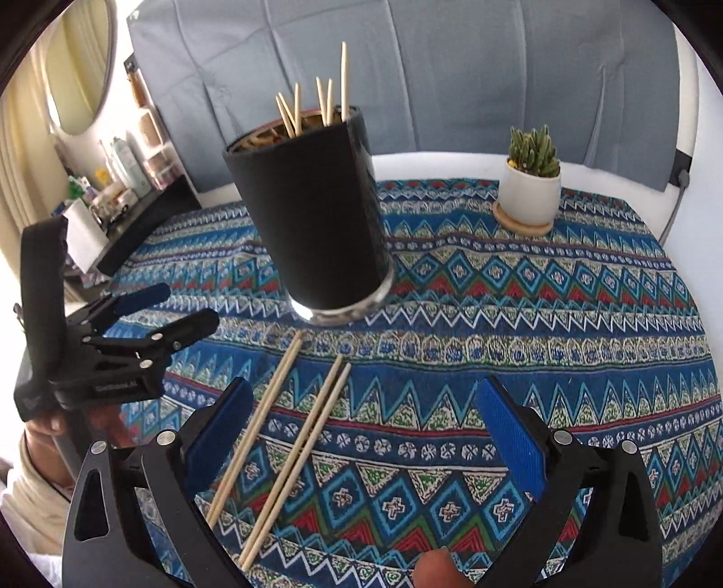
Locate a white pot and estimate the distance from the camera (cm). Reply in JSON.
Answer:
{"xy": [531, 181], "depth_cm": 23.1}

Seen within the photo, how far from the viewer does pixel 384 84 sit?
358 millimetres

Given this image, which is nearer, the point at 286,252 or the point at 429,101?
the point at 286,252

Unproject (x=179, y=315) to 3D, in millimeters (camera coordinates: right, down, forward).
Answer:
(-233, 19, 304)

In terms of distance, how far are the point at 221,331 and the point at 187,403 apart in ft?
0.284

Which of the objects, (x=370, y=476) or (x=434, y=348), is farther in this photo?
(x=434, y=348)

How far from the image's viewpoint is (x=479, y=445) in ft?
0.516

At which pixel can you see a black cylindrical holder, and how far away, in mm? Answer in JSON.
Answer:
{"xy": [319, 217], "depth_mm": 178}

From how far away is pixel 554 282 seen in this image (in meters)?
0.229

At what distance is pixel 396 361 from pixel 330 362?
54 millimetres

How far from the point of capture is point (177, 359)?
25.8cm

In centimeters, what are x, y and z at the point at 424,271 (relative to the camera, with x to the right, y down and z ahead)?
(6.3, -2.9, 26.5)

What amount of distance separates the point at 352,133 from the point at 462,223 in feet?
0.638

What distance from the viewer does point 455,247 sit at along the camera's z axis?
0.906ft

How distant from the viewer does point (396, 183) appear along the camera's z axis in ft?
1.307

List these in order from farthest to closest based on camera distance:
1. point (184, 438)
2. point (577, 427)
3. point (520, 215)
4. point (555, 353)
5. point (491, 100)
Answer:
1. point (491, 100)
2. point (520, 215)
3. point (555, 353)
4. point (577, 427)
5. point (184, 438)

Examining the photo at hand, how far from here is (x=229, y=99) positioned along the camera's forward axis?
0.410 metres

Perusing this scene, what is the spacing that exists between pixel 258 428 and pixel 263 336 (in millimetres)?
90

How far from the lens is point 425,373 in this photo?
202mm
